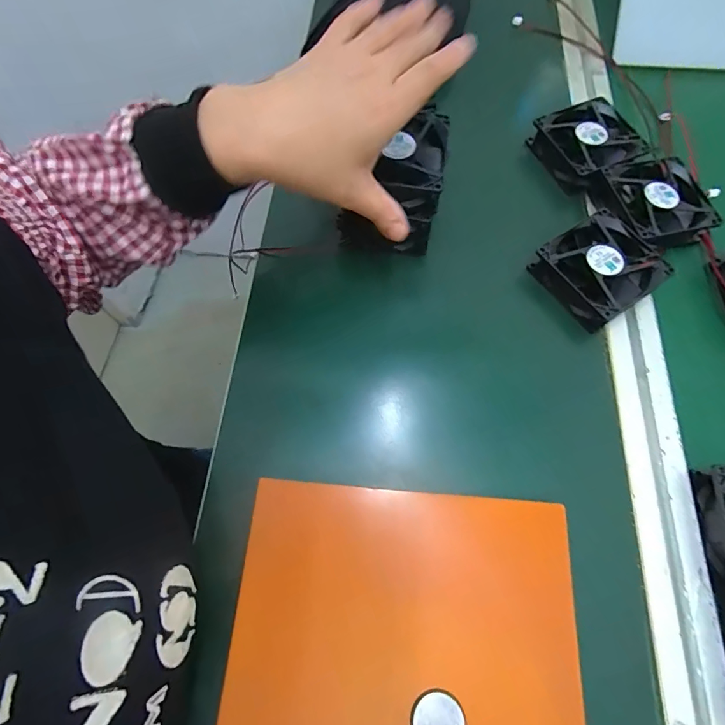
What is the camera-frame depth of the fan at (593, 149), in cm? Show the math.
Opposite edges: (543, 166), (623, 117)
Physical size parallel to the image plane ≈ 9.0 cm
Apparent size = √((623 - 543)² + (166 - 117)²) = 94 px
Focal length ≈ 420 px
Distance from the camera = focal length × physical size / apparent size = 420 × 9.0 / 94 = 40.2 cm
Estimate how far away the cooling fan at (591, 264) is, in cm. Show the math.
Opposite edges: (560, 233), (633, 306)
Physical size parallel to the image plane ≈ 8.6 cm
Apparent size = √((633 - 560)² + (306 - 233)²) = 103 px
Distance from the camera = focal length × physical size / apparent size = 420 × 8.6 / 103 = 35.1 cm
